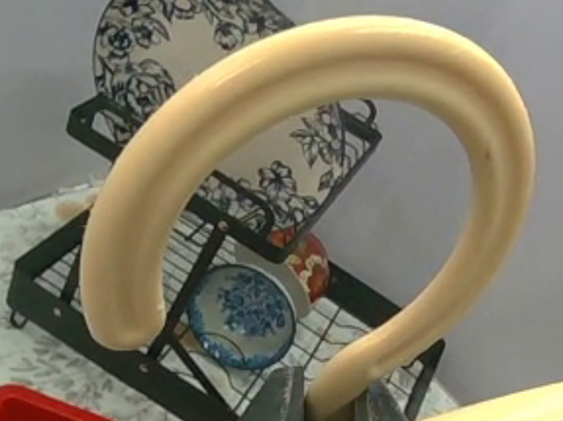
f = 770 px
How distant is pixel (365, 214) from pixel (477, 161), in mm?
around 913 mm

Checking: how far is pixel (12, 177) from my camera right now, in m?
around 0.87 m

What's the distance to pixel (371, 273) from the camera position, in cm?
around 103 cm

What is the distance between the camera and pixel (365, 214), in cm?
around 102 cm

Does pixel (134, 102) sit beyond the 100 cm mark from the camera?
no

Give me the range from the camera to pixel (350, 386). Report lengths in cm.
around 13 cm

